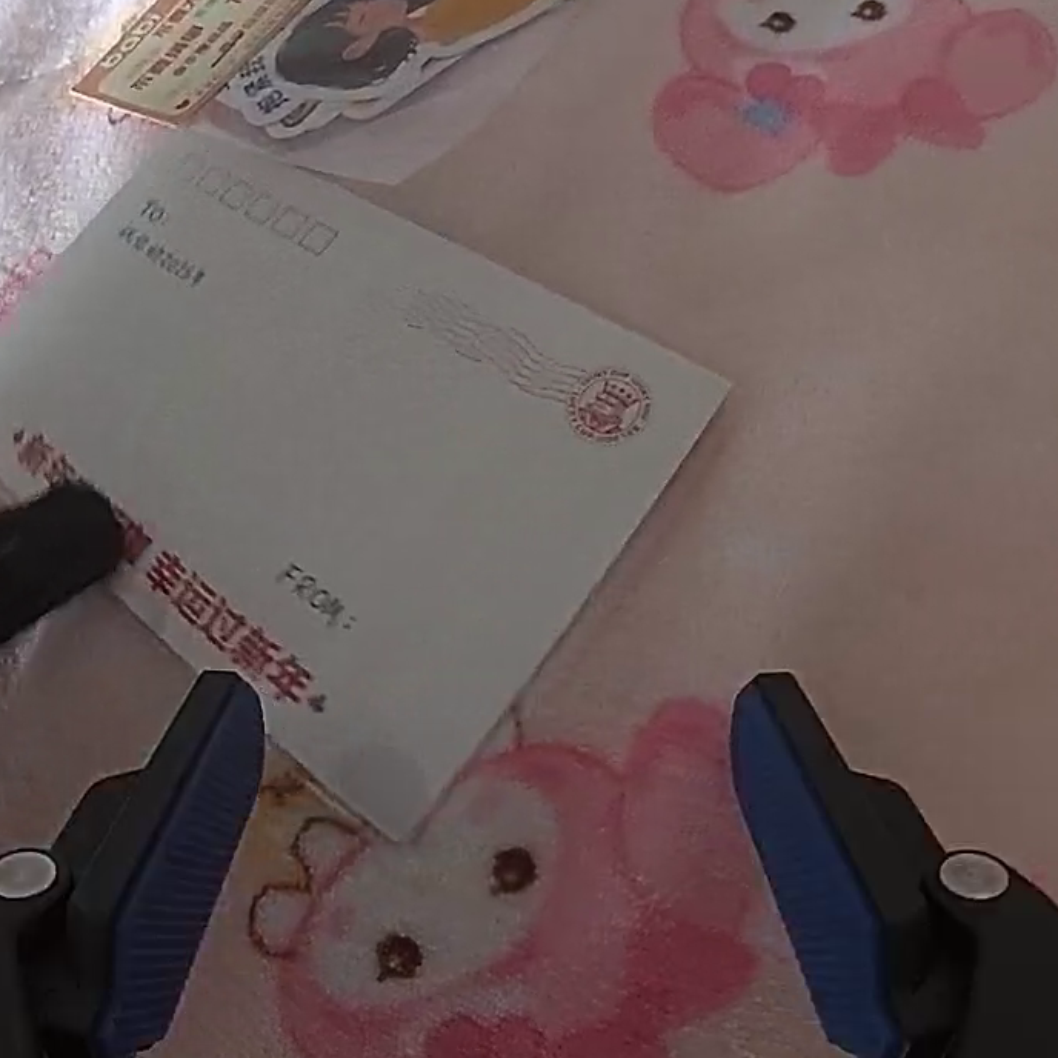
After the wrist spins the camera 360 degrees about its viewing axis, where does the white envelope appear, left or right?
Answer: left
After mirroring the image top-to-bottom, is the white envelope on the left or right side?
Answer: left
